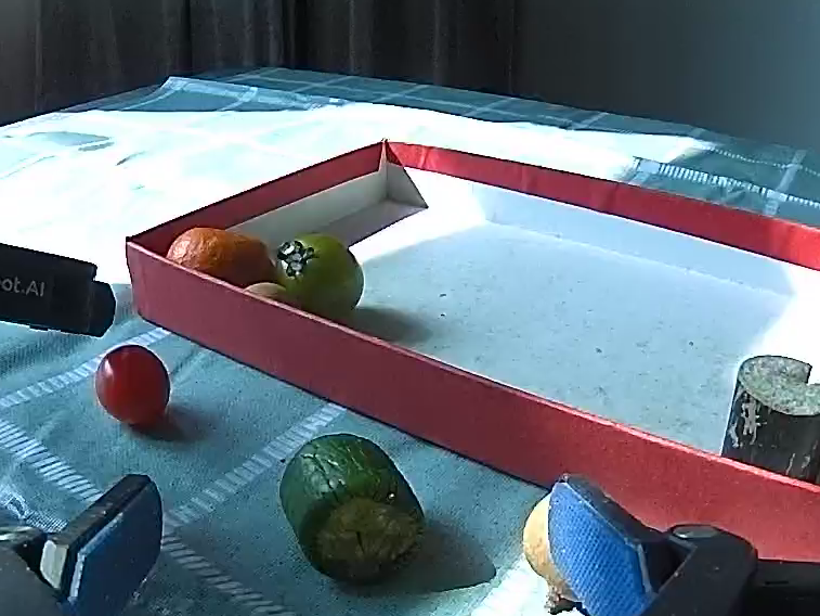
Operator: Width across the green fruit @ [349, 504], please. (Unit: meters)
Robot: 0.031 m
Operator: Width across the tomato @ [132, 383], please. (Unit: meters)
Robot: 0.028 m
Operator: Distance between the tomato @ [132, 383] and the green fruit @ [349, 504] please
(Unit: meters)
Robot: 0.099 m
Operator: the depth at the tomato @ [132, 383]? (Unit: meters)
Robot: 0.259 m
